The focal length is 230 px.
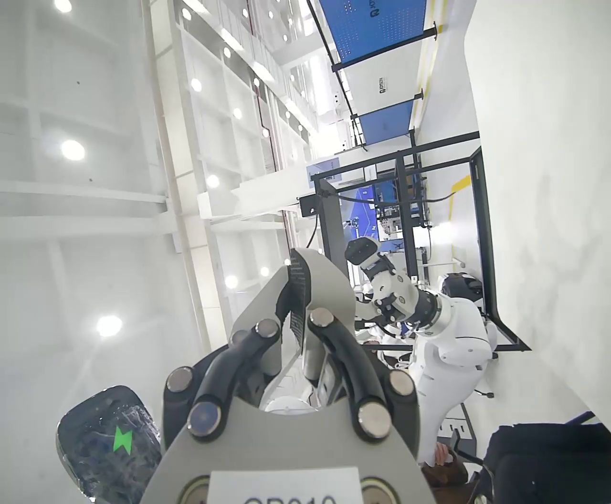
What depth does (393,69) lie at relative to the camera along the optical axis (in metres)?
3.021

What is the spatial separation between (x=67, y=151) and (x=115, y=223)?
824mm

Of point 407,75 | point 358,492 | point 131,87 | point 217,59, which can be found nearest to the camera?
point 358,492

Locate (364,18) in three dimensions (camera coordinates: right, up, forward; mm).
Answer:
(724, 2469, 2206)

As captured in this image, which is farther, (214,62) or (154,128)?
(214,62)

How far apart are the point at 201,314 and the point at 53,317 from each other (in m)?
1.409

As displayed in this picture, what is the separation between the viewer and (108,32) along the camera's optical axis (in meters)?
2.376

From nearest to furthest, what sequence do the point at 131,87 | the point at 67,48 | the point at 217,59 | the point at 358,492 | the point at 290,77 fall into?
the point at 358,492 → the point at 67,48 → the point at 131,87 → the point at 217,59 → the point at 290,77

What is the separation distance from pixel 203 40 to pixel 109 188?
9.240 ft

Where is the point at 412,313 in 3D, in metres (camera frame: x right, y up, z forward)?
(0.166, -0.092, 0.326)

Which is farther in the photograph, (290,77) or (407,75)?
(290,77)

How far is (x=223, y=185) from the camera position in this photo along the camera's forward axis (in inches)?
136.14

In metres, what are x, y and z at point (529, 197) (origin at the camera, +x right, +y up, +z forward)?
(0.348, 0.080, 0.313)

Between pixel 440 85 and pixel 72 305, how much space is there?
4444 millimetres

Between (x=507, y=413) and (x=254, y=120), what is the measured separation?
519.0 centimetres

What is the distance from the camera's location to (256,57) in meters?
3.837

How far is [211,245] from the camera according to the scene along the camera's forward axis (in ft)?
9.663

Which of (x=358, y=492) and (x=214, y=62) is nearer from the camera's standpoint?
(x=358, y=492)

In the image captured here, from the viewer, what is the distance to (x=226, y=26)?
10.678 feet

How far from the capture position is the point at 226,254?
3.480 m

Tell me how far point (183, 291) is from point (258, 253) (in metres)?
1.478

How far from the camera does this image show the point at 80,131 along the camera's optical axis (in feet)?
7.204

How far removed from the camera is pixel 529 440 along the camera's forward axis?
0.598 m
